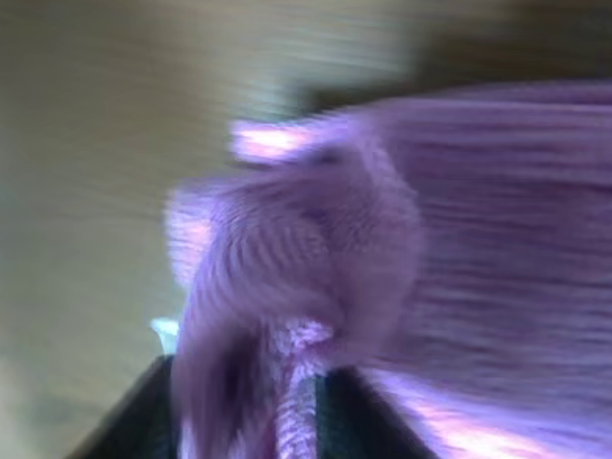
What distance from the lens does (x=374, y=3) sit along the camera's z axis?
12.8cm

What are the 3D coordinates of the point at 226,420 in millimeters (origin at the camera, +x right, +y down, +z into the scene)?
(-13, 31, 82)

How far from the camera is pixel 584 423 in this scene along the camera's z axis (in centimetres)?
12.7

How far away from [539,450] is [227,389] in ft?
0.290

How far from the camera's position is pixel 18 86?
0.175 meters

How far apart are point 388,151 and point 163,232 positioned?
88 millimetres

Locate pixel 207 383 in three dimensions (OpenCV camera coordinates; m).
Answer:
(-0.016, 0.025, 0.081)

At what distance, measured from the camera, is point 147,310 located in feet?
0.609

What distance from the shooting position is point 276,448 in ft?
0.276

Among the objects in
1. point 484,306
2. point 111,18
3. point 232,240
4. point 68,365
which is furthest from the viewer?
point 68,365

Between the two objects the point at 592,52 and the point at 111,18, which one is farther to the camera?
the point at 111,18

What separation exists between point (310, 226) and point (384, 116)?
0.106 ft

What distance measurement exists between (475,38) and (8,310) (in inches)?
8.36

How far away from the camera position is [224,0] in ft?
0.459

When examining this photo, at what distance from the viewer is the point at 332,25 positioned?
133 millimetres

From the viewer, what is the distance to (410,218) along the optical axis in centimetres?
12.1

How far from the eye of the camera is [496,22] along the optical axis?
4.78 inches

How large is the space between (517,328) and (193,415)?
0.080 meters

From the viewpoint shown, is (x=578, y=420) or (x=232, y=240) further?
(x=578, y=420)

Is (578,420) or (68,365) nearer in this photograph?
(578,420)

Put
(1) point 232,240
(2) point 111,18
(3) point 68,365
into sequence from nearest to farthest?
(1) point 232,240 → (2) point 111,18 → (3) point 68,365

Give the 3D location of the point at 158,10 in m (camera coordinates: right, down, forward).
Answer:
(-0.045, -0.067, 0.147)

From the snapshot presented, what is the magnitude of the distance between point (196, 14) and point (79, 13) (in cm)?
4.5
